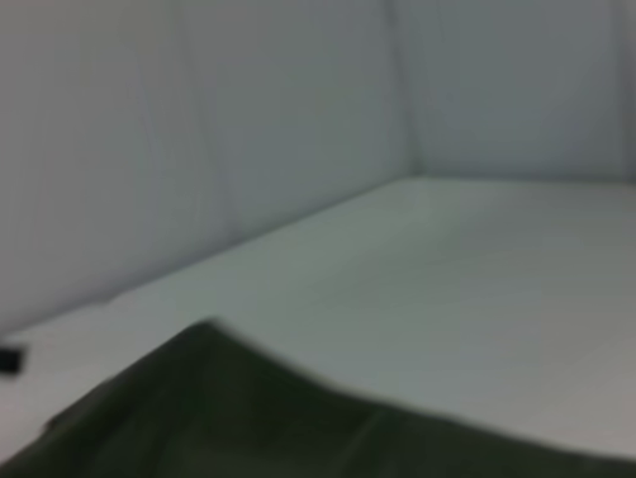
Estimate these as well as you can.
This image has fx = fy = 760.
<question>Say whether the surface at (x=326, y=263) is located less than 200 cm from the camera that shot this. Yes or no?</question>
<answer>Yes</answer>
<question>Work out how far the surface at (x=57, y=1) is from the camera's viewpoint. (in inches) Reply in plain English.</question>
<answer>In this image, the depth of the surface at (x=57, y=1) is roughly 34.8 in.</answer>
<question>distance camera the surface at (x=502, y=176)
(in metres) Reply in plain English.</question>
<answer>In camera coordinates, the surface at (x=502, y=176) has a depth of 1.154 m.</answer>
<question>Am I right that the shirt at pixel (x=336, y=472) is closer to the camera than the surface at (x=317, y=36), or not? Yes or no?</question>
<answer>Yes</answer>
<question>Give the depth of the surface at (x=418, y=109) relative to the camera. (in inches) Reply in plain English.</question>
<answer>The distance between the lens and the surface at (x=418, y=109) is 47.8 in.</answer>
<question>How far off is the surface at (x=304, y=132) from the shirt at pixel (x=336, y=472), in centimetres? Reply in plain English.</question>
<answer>Straight-line distance, the shirt at pixel (x=336, y=472) to the surface at (x=304, y=132): 72.8 cm.</answer>
